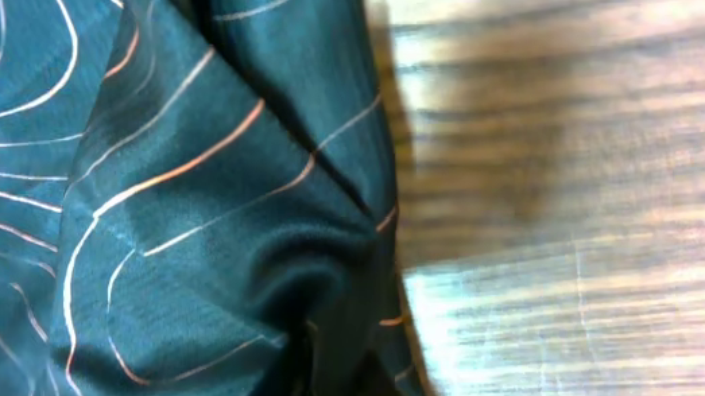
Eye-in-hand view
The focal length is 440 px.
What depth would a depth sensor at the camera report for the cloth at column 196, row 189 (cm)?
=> ~9.6 cm
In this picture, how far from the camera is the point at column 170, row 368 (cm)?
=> ~11.2 cm
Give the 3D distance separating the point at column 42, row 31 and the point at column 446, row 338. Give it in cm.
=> ~12.2 cm
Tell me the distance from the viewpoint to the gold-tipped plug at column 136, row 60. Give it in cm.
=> Not found
